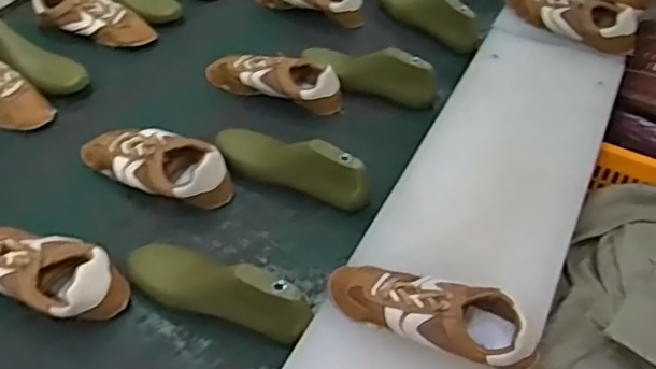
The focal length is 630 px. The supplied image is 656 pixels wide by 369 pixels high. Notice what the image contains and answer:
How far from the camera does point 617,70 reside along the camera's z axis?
1078 mm

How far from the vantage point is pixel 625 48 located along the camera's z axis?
42.70 inches

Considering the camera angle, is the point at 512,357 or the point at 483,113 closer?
the point at 512,357

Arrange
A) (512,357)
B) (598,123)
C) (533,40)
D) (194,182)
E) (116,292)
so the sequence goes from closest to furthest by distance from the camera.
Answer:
(512,357) < (116,292) < (194,182) < (598,123) < (533,40)

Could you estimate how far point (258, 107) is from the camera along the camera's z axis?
3.541ft

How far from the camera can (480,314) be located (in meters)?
0.747

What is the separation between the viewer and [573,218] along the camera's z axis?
848 millimetres

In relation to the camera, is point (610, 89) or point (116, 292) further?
point (610, 89)

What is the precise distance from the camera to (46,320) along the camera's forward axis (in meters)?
0.778

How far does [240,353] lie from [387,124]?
47.2cm

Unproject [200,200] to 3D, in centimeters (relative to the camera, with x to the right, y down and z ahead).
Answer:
(-17.5, 2.1, 88.9)

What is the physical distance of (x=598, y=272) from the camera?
98.0cm

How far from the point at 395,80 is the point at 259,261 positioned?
1.254 ft

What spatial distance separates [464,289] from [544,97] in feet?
1.420

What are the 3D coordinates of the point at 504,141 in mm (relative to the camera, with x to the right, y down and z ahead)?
(259, -63, 909)

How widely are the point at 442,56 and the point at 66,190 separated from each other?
665 millimetres

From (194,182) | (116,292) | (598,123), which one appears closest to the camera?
(116,292)

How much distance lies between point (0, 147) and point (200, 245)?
1.219 feet

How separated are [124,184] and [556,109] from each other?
2.170ft

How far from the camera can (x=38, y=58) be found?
104.6cm

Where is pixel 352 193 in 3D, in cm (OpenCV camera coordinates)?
(3.6, 1.1, 88.5)

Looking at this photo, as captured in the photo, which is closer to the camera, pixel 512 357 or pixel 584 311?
pixel 512 357

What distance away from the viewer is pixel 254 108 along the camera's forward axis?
1076 millimetres
